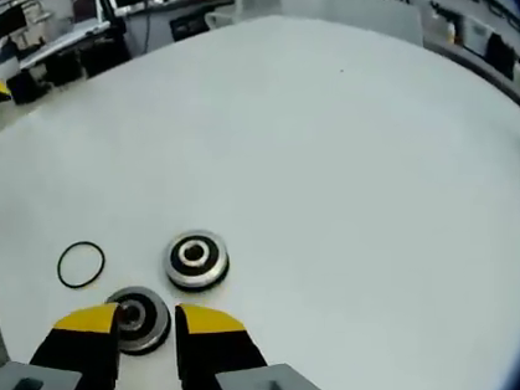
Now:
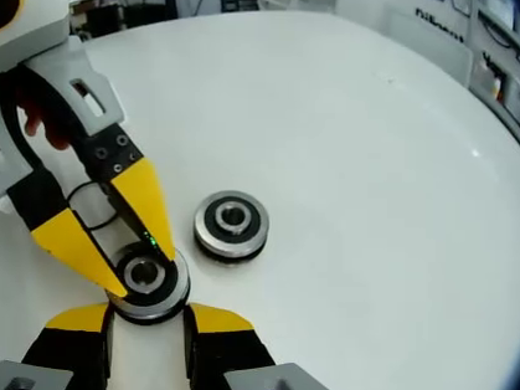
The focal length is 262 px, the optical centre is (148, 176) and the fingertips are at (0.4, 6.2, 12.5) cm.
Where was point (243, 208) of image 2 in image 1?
[202, 244]
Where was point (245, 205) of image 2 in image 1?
[203, 241]
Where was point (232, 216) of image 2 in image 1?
[193, 253]
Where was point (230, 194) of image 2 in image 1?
[189, 234]
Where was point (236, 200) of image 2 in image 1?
[195, 238]
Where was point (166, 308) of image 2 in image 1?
[152, 340]
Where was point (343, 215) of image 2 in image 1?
[300, 223]
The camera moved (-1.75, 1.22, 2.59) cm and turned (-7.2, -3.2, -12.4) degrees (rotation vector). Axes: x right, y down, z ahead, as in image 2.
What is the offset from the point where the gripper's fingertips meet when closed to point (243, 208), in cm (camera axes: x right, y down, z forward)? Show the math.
In image 1: (202, 244)
Lens distortion: too large to triangulate
Depth by eye: about 13.4 cm
Right of the camera: about 5.1 cm
Down from the camera: about 1.7 cm
From the fingertips = (right, down, depth) - fingertips = (5.1, 1.7, 13.4) - (0.4, 6.2, 12.5) = (4.7, -4.5, 0.9) cm
Between the fingers? no
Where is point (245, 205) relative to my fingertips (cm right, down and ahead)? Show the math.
In image 1: (203, 241)
Lens distortion: too large to triangulate
Depth by eye: about 13.9 cm
Right of the camera: about 5.4 cm
Down from the camera: about 1.6 cm
From the fingertips = (right, down, depth) - fingertips = (5.4, 1.6, 13.9) - (0.4, 6.2, 12.5) = (5.0, -4.6, 1.4) cm
Between the fingers? no
